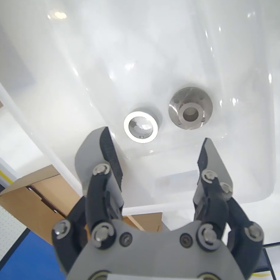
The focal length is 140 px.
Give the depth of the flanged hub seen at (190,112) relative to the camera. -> around 166 mm
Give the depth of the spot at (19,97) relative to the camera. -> around 137 mm
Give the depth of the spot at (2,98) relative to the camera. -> around 128 mm
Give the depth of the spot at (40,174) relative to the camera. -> around 311 mm
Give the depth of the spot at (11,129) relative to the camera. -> around 281 mm
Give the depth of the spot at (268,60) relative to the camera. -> around 142 mm
